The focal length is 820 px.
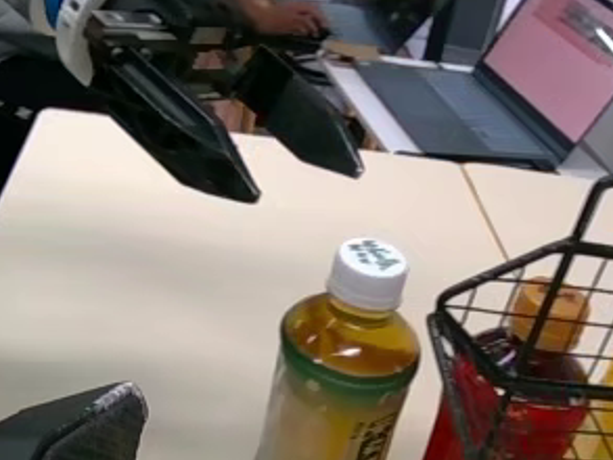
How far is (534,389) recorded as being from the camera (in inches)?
10.26

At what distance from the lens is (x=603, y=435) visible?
1.065 feet

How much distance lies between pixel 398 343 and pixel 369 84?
99.1 cm

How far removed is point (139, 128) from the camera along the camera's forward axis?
313mm

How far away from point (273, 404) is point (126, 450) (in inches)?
10.03

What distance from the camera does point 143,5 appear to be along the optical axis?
1.065ft

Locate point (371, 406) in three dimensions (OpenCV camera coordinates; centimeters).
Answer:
(2.6, 7.1, 32.0)

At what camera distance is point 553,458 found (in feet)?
1.056

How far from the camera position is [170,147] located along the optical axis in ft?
0.998

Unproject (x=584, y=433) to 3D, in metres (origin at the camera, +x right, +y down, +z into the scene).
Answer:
(0.116, 0.085, 0.324)

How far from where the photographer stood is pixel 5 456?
73 millimetres

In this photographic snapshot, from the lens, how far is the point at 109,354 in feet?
1.527

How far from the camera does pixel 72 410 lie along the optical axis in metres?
0.085

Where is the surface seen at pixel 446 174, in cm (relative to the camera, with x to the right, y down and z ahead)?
(12.9, -4.9, 74.7)
